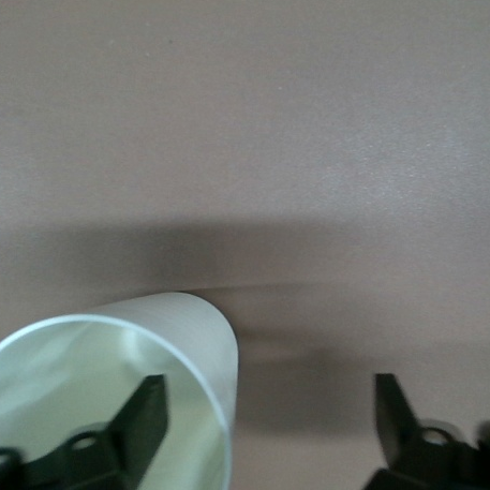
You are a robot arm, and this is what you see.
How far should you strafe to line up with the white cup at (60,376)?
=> Roughly 72mm to the left.
